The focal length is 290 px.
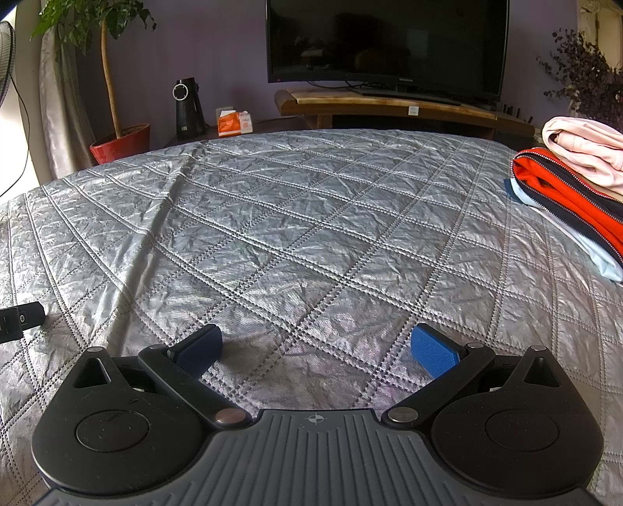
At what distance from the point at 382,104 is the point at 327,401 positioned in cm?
99.8

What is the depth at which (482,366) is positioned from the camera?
0.241 feet

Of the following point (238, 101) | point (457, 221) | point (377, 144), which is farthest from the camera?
point (238, 101)

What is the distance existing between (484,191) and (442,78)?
3.318 ft

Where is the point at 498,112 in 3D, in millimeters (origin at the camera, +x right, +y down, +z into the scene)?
(909, -759, 1099)

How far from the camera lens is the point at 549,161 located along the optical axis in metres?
0.212

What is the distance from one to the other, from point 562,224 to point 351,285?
11.09 inches

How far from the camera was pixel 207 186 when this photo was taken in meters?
0.319

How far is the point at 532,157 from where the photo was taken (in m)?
0.228

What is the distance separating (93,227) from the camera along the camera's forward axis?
258mm

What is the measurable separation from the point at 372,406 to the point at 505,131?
4.440 ft

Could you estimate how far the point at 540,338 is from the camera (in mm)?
149

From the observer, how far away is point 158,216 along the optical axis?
0.260 meters

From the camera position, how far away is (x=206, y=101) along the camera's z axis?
1125 mm

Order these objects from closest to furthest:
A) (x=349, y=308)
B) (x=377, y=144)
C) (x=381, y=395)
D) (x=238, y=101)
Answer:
(x=381, y=395), (x=349, y=308), (x=377, y=144), (x=238, y=101)

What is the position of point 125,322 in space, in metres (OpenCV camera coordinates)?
(-0.127, 0.038, 0.160)

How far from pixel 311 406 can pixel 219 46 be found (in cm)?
141.9

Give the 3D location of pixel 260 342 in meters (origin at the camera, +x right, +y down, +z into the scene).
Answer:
(-0.031, 0.044, 0.156)

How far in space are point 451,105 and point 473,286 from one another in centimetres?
108.2

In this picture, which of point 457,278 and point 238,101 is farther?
point 238,101

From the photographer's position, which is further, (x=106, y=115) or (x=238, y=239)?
(x=106, y=115)

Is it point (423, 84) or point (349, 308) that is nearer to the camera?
point (349, 308)

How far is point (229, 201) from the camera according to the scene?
0.943ft
